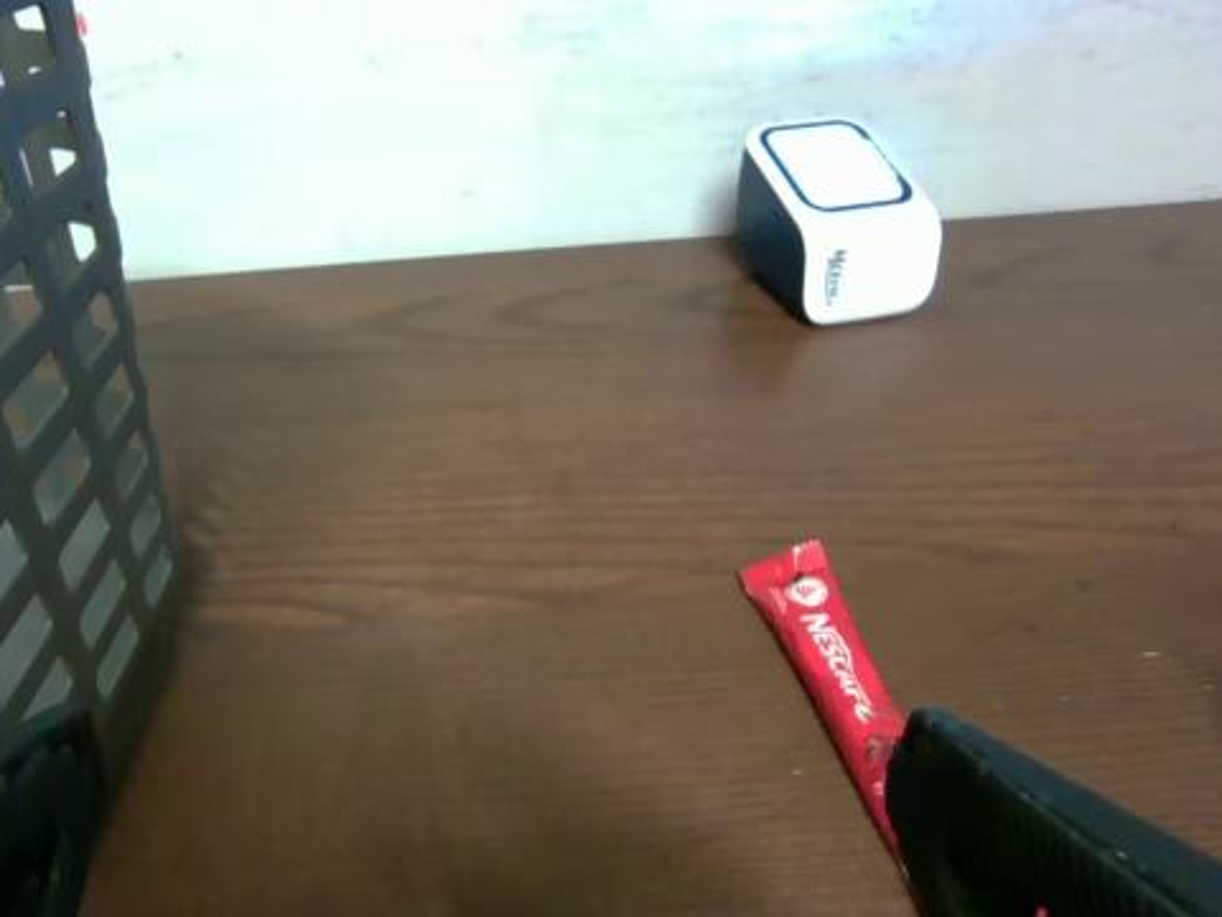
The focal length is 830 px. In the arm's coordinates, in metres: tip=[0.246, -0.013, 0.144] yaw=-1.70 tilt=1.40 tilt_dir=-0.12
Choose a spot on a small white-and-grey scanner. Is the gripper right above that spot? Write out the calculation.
Small white-and-grey scanner: pixel (836, 217)
Going straight down, the gripper lands: below the picture
Offset right in the picture: about 0.187 m
Offset up in the picture: about 0.392 m
Picture right, in the arm's axes = (cos(yaw), sin(yaw)) = (cos(-1.70), sin(-1.70)) = (-0.129, -0.992)
Picture up, in the arm's axes = (-sin(yaw), cos(yaw)) = (0.992, -0.129)
Move = offset right * picture right + offset up * picture up = 0.187 * (-0.129, -0.992) + 0.392 * (0.992, -0.129) = (0.365, -0.236) m
Target = tip + move = (0.246, -0.013) + (0.365, -0.236) = (0.611, -0.249) m
Distance to move = sqrt(0.365^2 + (-0.236)^2) = 0.435 m
Lined up (within 0.02 m)? 0.435 >= 0.02, so no
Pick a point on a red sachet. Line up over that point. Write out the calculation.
Red sachet: pixel (793, 587)
Going straight down, the gripper lands: below the picture
Offset right in the picture: about 0.108 m
Offset up in the picture: about 0.167 m
Picture right, in the arm's axes = (cos(yaw), sin(yaw)) = (cos(-1.70), sin(-1.70)) = (-0.129, -0.992)
Picture up, in the arm's axes = (-sin(yaw), cos(yaw)) = (0.992, -0.129)
Move = offset right * picture right + offset up * picture up = 0.108 * (-0.129, -0.992) + 0.167 * (0.992, -0.129) = (0.152, -0.129) m
Target = tip + move = (0.246, -0.013) + (0.152, -0.129) = (0.398, -0.142) m
Distance to move = sqrt(0.152^2 + (-0.129)^2) = 0.199 m
Lined up before the move (within 0.02 m)? 0.199 >= 0.02, so no
